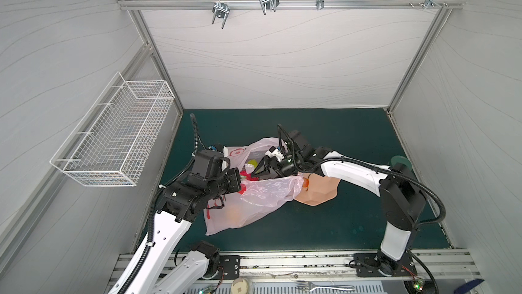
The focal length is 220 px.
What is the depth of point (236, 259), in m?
0.76
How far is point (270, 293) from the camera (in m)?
0.71
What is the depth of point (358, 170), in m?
0.55
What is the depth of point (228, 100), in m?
1.23
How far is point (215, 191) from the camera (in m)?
0.56
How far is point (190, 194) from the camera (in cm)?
46.8
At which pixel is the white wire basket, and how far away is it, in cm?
(126, 122), 75.4 cm
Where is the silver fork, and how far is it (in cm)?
(308, 285), 70.8 cm
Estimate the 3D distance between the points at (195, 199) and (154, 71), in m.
0.81
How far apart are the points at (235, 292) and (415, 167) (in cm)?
94.4
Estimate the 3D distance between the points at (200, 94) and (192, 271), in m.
0.87
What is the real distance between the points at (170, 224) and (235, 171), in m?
0.22
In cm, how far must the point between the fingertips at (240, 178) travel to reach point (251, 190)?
5.7
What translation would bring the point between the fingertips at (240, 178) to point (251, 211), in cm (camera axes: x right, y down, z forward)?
3.9, 9.8, -2.6
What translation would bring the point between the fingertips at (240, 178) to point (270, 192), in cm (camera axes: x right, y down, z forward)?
9.9, 3.9, -2.2
